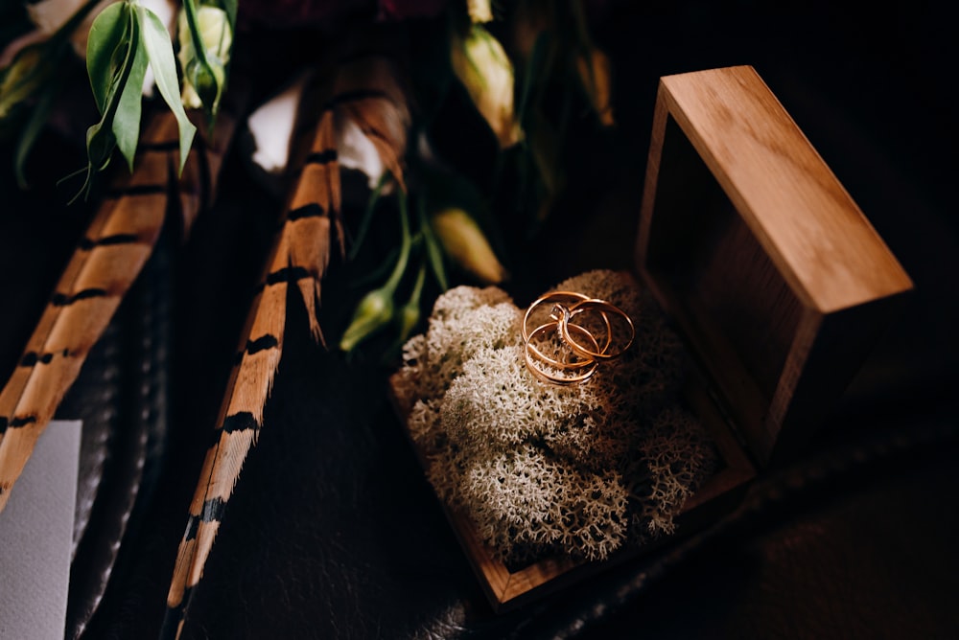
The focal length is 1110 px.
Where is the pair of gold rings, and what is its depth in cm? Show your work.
Position in the image: (573, 336)
Opposite edges: (526, 346), (632, 323)
Size in pixels = √((632 - 526)² + (346 - 323)²) = 108 px
Physical size ≈ 2.7 cm
Distance = focal length · physical size / size in pixels = 1110 · 2.7 / 108 = 27.8 cm
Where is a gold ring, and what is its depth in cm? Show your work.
Position in the image: (603, 311)
Opposite edges: (553, 310), (632, 342)
Size in pixels = √((632 - 553)² + (342 - 310)²) = 85 px
Physical size ≈ 2.1 cm
Distance = focal length · physical size / size in pixels = 1110 · 2.1 / 85 = 27.4 cm
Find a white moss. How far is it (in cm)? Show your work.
Position in the image: (552, 428)
Opposite edges: (406, 362), (693, 489)
Size in pixels = √((693 - 406)² + (489 - 362)²) = 314 px
Physical size ≈ 7.5 cm
Distance = focal length · physical size / size in pixels = 1110 · 7.5 / 314 = 26.5 cm
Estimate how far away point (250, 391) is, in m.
0.267
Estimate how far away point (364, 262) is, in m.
0.335
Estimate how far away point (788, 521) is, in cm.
29.5
